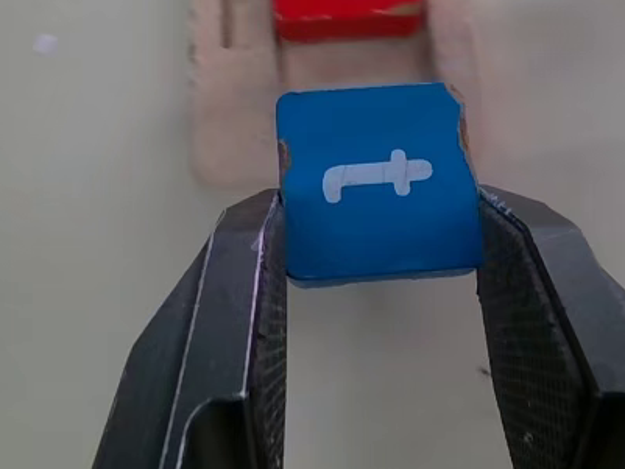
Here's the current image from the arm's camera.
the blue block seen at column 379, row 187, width Maybe 3.0 cm.
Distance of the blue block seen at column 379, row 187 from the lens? It's about 9.6 cm away.
